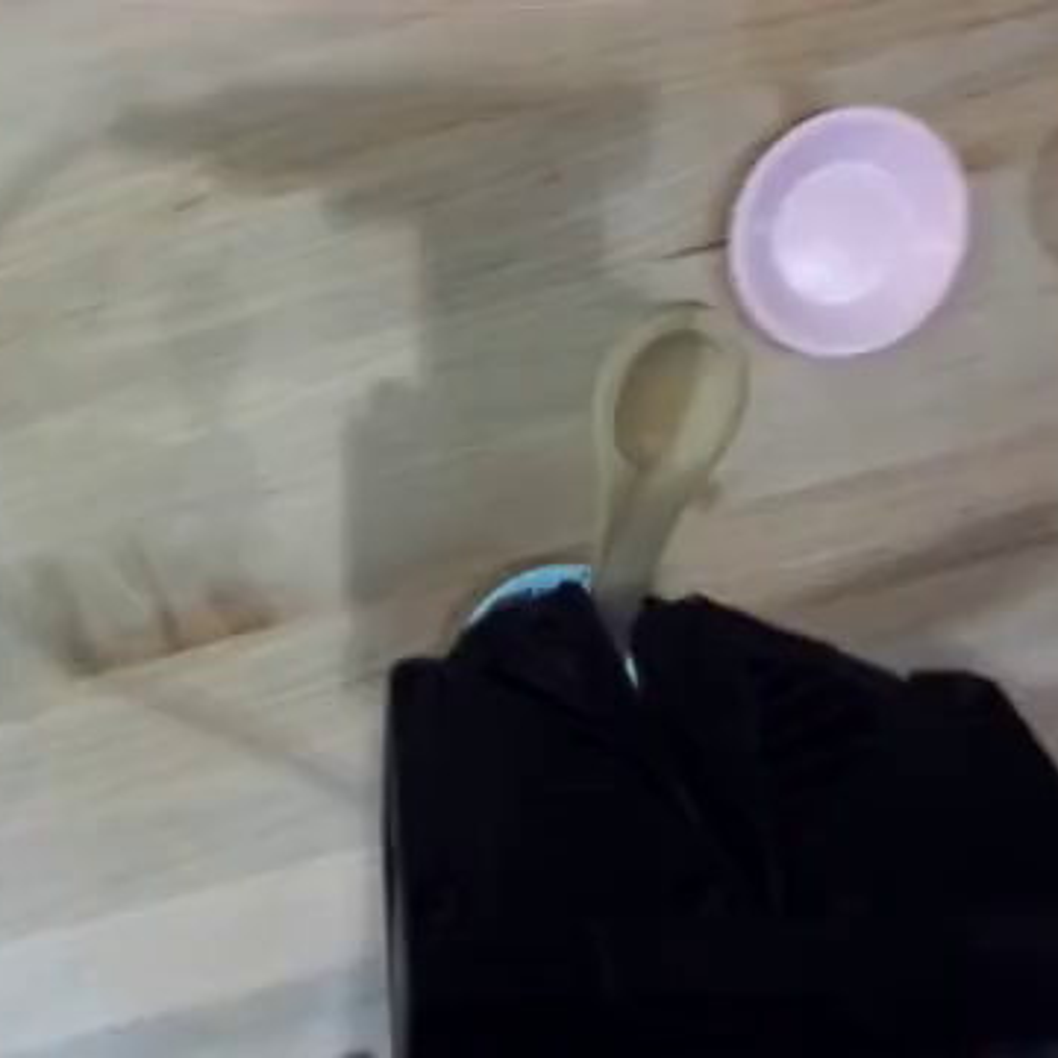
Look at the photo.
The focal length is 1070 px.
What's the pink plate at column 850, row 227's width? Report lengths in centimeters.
Approx. 8.1 cm.
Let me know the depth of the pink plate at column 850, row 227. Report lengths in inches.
Approx. 14.2 in.
